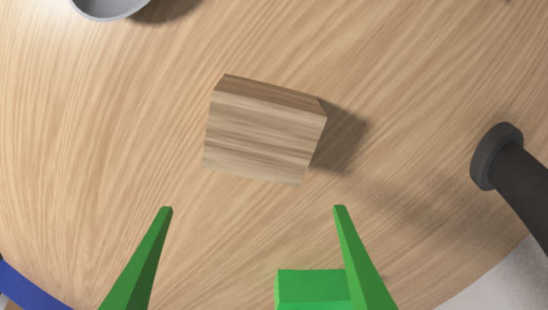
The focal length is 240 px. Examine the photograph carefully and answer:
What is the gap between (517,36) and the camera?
140 millimetres

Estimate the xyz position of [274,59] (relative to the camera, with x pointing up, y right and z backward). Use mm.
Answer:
(69, 0, -166)

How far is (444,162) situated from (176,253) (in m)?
0.340

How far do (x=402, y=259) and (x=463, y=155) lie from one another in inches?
7.33

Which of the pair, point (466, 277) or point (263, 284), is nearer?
point (263, 284)

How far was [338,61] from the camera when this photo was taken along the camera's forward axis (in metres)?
0.167

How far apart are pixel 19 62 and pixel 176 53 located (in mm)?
197

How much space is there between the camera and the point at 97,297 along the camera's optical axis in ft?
1.318

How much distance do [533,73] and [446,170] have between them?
0.580 ft

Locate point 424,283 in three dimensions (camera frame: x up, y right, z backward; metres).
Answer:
(-0.258, 0.302, -0.374)

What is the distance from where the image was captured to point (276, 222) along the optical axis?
25.2 centimetres

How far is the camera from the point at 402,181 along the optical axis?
229mm

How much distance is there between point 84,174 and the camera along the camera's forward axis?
0.215m

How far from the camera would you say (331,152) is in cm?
20.8

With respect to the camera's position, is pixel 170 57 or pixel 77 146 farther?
pixel 77 146

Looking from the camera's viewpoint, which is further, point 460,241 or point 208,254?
point 460,241

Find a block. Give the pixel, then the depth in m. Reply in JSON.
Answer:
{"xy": [261, 130], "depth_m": 0.147}

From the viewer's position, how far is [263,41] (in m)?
0.159
